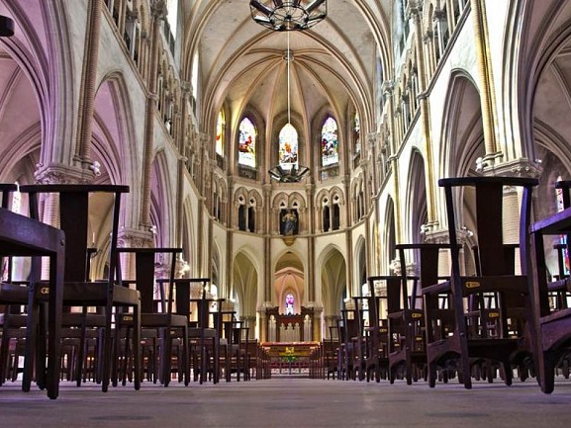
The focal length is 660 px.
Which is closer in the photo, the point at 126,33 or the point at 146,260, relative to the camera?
the point at 146,260

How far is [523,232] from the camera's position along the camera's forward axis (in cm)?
331

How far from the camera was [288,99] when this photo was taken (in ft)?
99.2

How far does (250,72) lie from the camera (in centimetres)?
3057

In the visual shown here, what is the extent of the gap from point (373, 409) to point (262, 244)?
29816 millimetres

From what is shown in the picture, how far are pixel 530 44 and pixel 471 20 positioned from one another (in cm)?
166

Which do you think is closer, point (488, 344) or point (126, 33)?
point (488, 344)

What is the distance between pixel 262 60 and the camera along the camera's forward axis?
98.2 ft

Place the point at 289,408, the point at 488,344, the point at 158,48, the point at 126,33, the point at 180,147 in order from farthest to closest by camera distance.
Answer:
the point at 180,147
the point at 158,48
the point at 126,33
the point at 488,344
the point at 289,408

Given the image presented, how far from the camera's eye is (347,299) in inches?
1076

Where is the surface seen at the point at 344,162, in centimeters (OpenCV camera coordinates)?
(280, -243, 3130)

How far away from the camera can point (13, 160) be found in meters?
18.2

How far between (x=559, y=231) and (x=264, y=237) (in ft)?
95.0

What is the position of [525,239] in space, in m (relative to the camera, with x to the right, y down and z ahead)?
(1.20, 0.13, 3.31)

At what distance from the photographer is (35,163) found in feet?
65.5

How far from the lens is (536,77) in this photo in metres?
11.6

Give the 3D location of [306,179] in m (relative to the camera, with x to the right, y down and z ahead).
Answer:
(1.01, -1.68, 32.15)

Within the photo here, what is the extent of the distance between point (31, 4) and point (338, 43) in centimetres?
1793

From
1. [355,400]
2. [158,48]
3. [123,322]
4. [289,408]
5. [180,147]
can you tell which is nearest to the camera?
[289,408]

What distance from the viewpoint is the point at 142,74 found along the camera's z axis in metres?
16.4

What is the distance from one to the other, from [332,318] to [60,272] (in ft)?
99.9

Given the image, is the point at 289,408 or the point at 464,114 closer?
the point at 289,408

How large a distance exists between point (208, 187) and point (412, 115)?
36.9 feet
